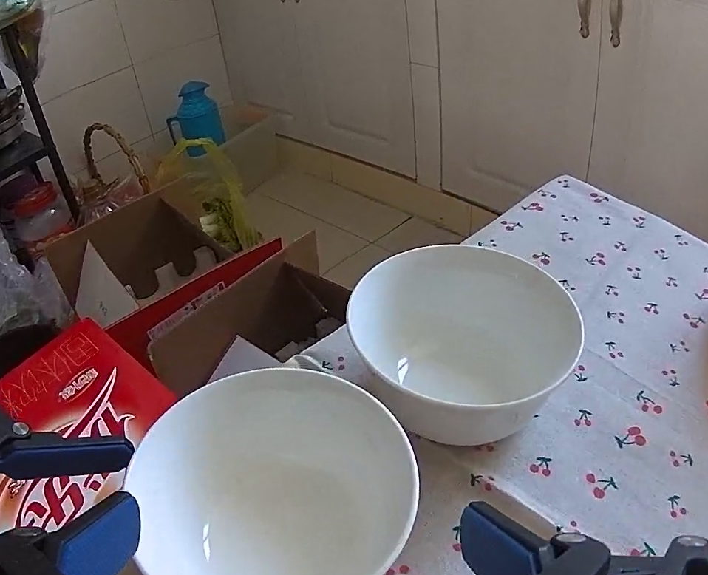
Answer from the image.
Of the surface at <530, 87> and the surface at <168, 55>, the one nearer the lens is the surface at <530, 87>.
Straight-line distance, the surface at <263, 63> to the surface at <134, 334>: 1.19 meters.
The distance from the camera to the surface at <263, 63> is 1.59 meters.
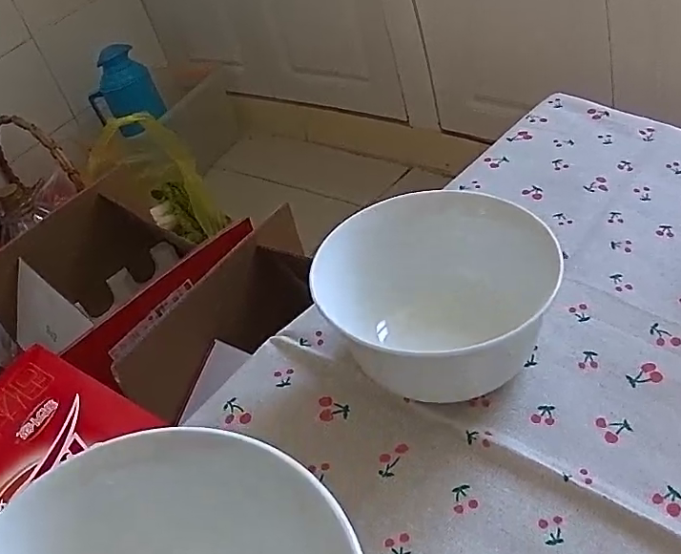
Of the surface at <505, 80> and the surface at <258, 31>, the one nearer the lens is the surface at <505, 80>.
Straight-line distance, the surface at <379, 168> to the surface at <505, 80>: 0.41 meters.
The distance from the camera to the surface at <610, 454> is 0.28 meters.
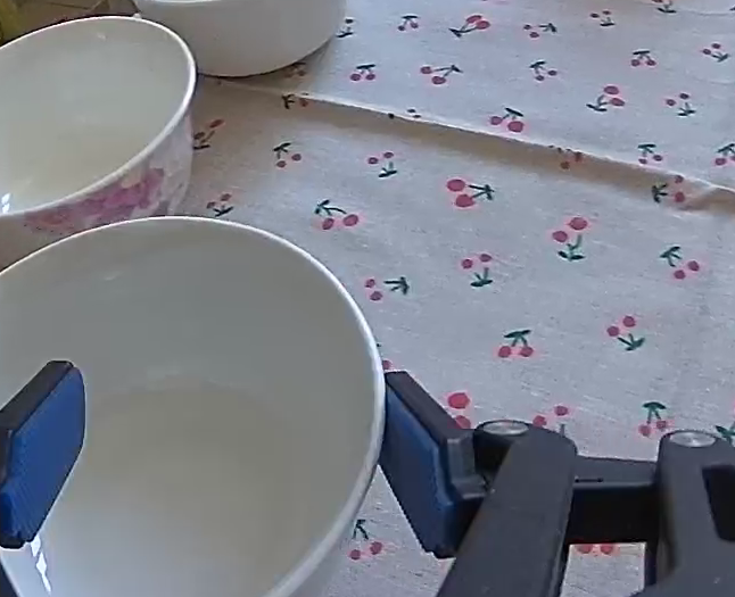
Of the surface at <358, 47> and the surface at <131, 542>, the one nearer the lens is the surface at <131, 542>.
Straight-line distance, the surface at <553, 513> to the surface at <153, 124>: 0.26 meters.
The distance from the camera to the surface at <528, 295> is 0.27 meters.
